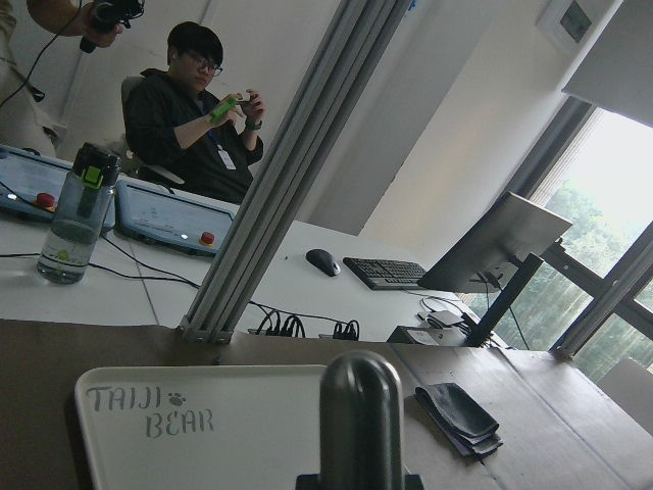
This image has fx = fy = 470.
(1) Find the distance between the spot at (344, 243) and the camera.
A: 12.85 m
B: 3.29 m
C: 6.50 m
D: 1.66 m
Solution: D
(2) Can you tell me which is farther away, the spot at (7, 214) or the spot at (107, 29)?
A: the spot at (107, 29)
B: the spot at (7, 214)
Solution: A
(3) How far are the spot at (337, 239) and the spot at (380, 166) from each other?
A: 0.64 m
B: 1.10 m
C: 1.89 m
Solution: B
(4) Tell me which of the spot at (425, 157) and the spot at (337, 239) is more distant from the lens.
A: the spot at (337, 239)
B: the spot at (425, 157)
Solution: B
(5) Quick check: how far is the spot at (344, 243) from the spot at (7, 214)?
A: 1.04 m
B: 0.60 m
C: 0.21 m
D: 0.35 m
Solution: A
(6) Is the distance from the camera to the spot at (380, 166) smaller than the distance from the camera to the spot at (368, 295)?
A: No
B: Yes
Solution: A
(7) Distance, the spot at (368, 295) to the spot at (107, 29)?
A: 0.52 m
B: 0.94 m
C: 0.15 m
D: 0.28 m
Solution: B
